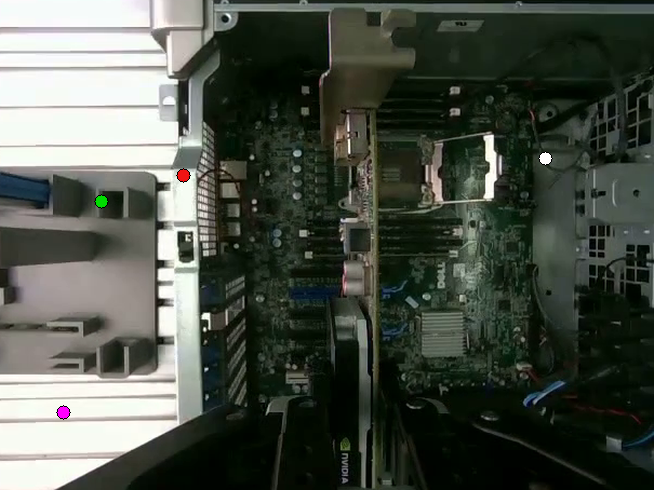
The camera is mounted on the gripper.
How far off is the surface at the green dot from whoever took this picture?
The camera is 0.391 m from the surface at the green dot.
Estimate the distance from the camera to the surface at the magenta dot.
Depth: 0.437 m.
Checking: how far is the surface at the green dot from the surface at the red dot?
The distance is about 0.171 m.
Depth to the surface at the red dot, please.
It's 0.267 m away.
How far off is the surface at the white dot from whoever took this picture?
0.402 m.
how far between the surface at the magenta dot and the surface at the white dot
My estimate is 0.547 m.
